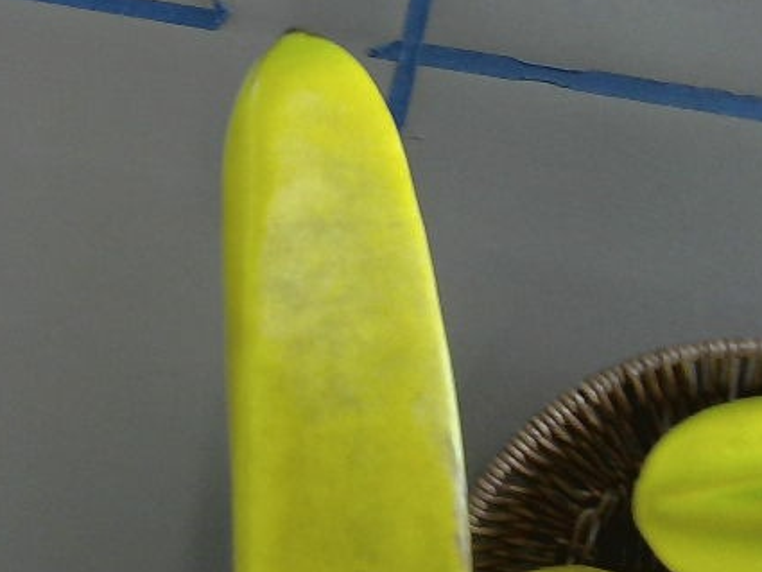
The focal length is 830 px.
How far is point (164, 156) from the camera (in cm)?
39.0
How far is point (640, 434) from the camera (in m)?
0.307
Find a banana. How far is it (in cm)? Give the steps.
Pixel: (348, 483)
Edges: (228, 336), (443, 329)
Span in pixels = sqrt((443 - 228)^2 + (336 - 329)^2) = 215 px
Real span ≈ 3.4 cm
Distance from the camera = focal length * real span / span in pixels = 830 * 3.4 / 215 = 13.1 cm
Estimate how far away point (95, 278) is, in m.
0.389
